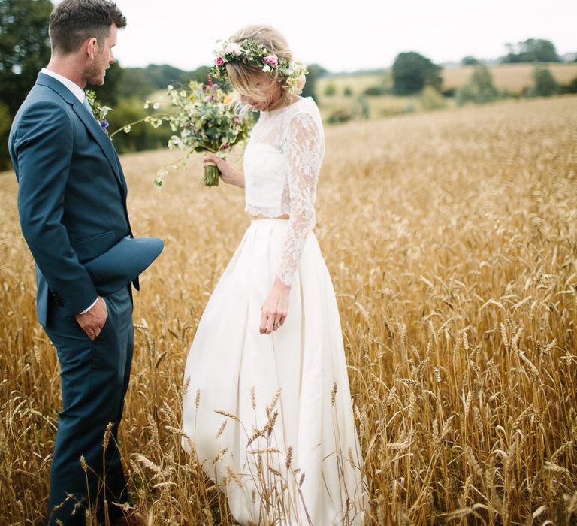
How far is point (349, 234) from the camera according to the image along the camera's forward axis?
17.6 ft

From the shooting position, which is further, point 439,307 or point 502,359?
point 439,307

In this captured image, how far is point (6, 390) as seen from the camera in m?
2.90

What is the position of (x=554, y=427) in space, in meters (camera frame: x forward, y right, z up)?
(2.37, 1.44, -0.89)

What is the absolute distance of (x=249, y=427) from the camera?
86.7 inches

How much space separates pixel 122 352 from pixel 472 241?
3.56 m

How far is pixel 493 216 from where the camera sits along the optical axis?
182 inches

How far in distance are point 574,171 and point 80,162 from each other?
879 cm

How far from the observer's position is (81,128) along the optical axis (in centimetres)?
186

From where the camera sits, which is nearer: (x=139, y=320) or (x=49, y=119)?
(x=49, y=119)

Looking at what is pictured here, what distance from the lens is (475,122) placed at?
22.7 m

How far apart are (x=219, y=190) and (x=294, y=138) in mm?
9192

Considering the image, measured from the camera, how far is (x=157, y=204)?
975 cm

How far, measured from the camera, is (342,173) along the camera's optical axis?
37.1 ft

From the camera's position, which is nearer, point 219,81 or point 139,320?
point 219,81

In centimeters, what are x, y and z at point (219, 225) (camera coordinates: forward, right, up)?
(679, -106, 59)

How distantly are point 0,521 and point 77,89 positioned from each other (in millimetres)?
1959

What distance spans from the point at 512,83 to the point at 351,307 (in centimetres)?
6964

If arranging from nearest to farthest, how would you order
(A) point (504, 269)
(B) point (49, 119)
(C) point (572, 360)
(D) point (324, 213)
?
1. (B) point (49, 119)
2. (C) point (572, 360)
3. (A) point (504, 269)
4. (D) point (324, 213)

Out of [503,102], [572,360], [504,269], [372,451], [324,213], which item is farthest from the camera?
[503,102]

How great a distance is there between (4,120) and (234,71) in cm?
3476

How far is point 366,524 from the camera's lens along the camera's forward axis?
66.5 inches

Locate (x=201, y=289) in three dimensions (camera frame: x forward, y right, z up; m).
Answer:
(3.93, -0.78, -0.24)
